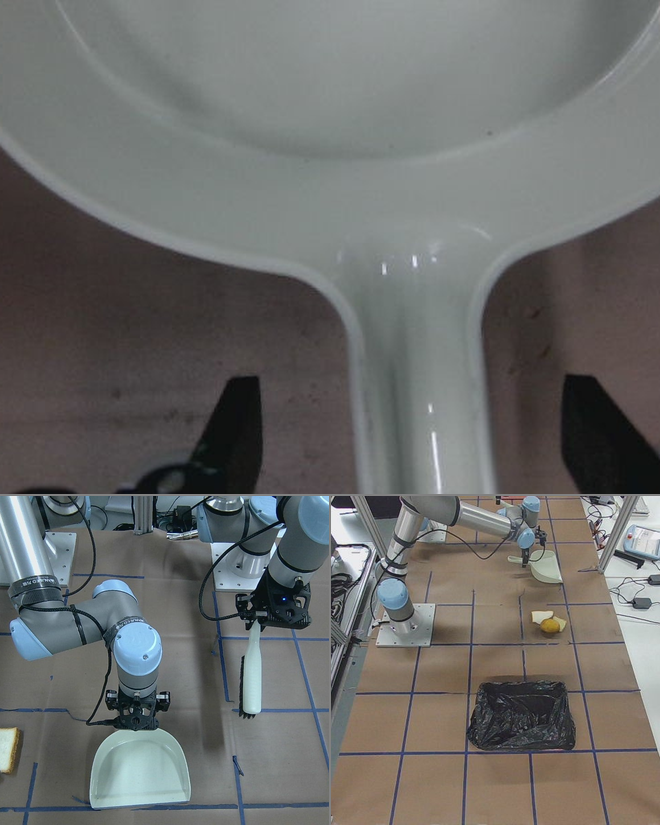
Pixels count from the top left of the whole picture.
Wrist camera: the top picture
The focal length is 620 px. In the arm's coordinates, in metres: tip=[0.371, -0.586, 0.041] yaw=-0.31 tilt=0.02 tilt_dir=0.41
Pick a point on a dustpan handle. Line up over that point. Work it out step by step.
Dustpan handle: pixel (422, 391)
Where the gripper would land: (410, 400)
Gap right in the picture ≈ 0.000 m
Gap up in the picture ≈ 0.018 m
Picture right, in the arm's axes = (cos(yaw), sin(yaw)) = (cos(-0.31), sin(-0.31)) = (0.952, -0.305)
Picture up, in the arm's axes = (-sin(yaw), cos(yaw)) = (0.305, 0.952)
Move = gap right × picture right + gap up × picture up = 0.000 × (0.952, -0.305) + 0.018 × (0.305, 0.952) = (0.005, 0.017) m
New position = tip + move = (0.371, -0.586) + (0.005, 0.017) = (0.376, -0.569) m
Length of the move = √(0.005² + 0.017²) = 0.018 m
Already lined up (within 0.02 m)? 0.018 < 0.02, so yes
